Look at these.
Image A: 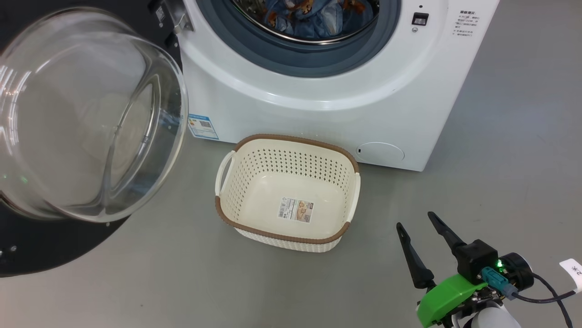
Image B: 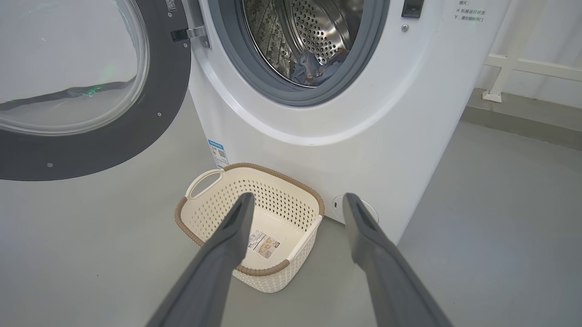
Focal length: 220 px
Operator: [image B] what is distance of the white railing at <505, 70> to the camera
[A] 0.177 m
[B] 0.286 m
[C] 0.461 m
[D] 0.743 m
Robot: [D] 0.743 m
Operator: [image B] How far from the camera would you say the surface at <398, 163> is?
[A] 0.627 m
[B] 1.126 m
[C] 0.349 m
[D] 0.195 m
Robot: [C] 0.349 m
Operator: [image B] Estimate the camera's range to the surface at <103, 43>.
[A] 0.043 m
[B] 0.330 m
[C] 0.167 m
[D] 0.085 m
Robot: [B] 0.330 m
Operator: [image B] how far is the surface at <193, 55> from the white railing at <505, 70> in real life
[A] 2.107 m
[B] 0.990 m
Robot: [B] 0.990 m
